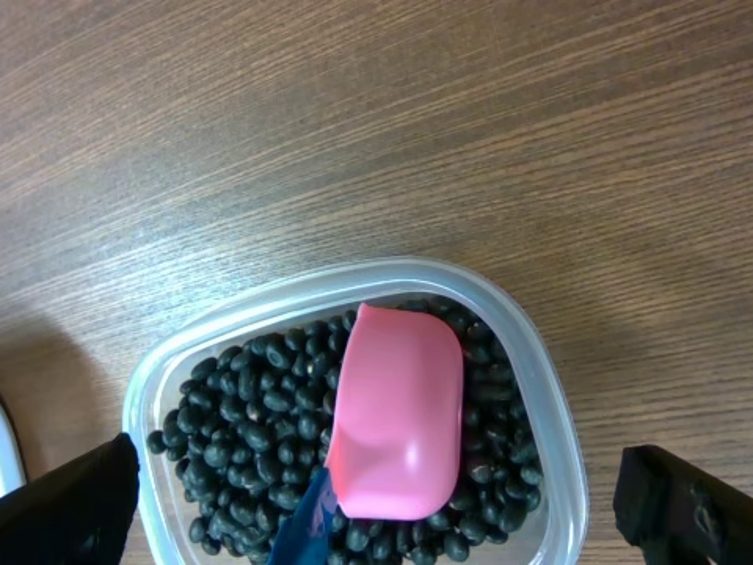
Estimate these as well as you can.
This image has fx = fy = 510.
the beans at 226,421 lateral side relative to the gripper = left
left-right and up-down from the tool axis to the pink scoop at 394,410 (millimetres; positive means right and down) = [3, 31]
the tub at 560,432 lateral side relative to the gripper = right
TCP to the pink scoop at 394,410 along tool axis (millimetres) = 55
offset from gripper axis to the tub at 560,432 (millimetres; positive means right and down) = [50, 28]
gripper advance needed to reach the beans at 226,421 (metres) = 0.085
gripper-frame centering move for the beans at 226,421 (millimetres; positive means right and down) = [-62, 61]
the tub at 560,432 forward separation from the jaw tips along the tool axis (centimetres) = 4.2
